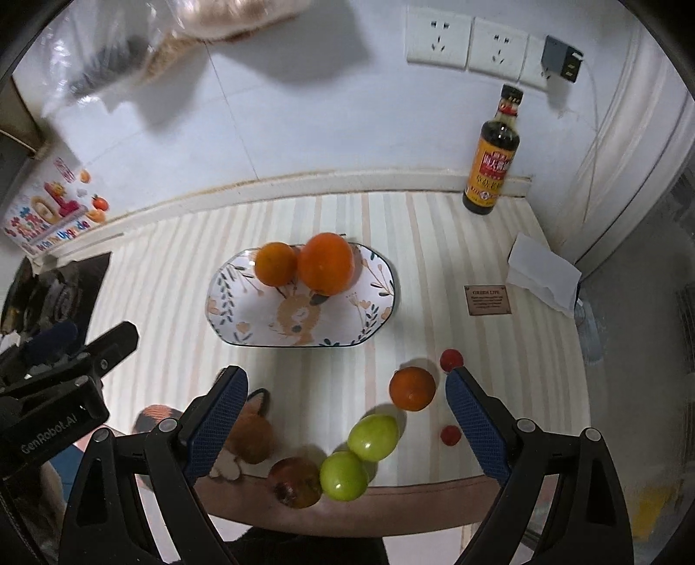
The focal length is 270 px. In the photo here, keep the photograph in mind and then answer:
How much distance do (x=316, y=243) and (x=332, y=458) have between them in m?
0.261

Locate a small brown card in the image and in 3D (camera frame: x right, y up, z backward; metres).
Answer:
[486, 299], at (0.212, -0.005, -0.370)

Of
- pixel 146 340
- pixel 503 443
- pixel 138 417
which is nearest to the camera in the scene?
pixel 503 443

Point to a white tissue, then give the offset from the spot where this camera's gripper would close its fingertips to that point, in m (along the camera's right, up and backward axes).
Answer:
(542, 271), offset (0.321, 0.077, -0.227)

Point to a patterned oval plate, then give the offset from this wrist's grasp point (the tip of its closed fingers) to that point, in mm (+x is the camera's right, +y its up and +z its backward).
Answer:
(243, 317), offset (-153, 5, -252)

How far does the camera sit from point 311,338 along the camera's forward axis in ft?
1.149

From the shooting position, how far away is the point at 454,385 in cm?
10.3

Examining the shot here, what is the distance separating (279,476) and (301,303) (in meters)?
0.235

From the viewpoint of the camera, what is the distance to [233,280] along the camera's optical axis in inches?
15.93

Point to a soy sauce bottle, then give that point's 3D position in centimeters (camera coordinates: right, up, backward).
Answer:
(493,152), at (22.1, 21.6, -32.0)

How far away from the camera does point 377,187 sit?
0.472 meters

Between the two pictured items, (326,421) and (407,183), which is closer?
(326,421)

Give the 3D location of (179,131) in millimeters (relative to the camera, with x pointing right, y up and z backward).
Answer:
(-286, 281, -332)

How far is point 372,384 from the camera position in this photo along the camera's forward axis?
13.17 inches

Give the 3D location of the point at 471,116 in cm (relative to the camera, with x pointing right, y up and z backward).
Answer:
(20.0, 28.6, -32.6)

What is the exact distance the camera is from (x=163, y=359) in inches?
14.50

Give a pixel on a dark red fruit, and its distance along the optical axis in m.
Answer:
(298, 482), 0.238 m

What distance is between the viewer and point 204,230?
1.576ft

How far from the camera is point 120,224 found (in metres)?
0.496

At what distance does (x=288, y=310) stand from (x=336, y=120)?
0.990ft

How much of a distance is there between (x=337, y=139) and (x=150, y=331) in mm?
468

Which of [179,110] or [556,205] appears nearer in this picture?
[179,110]
